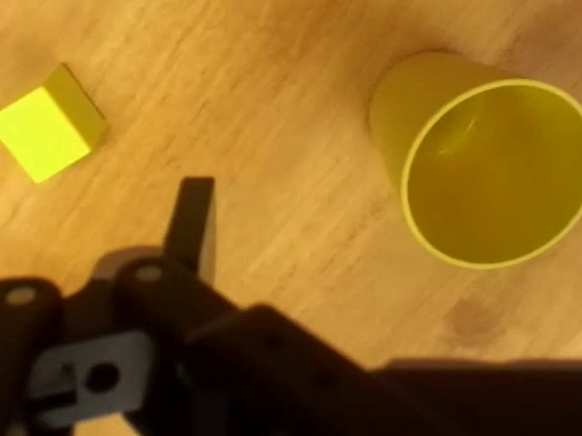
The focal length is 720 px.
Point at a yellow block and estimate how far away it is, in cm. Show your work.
Pixel: (48, 126)
Edge pixels: (12, 156), (89, 96)
Span in pixels = √((89 − 12)² + (156 − 96)²) = 98 px
Actual span ≈ 4.1 cm
Depth = focal length × actual span / span in pixels = 720 × 4.1 / 98 = 30.1 cm
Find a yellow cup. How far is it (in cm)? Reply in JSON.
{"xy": [491, 175], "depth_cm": 32.3}
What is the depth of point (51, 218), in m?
0.336
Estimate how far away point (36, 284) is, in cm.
11.0
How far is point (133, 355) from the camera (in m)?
0.114
